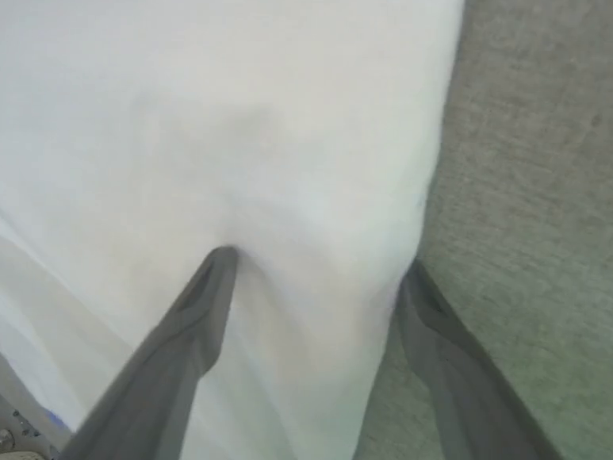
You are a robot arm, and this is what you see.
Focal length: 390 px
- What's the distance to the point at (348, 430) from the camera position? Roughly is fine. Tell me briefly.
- 0.11m from the camera.
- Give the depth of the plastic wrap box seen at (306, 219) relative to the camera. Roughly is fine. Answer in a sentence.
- This image doesn't seem to have a plastic wrap box in it.
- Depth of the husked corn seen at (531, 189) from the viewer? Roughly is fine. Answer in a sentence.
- This image doesn't seem to have a husked corn in it.
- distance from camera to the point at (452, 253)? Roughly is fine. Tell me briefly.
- Maybe 0.09m.
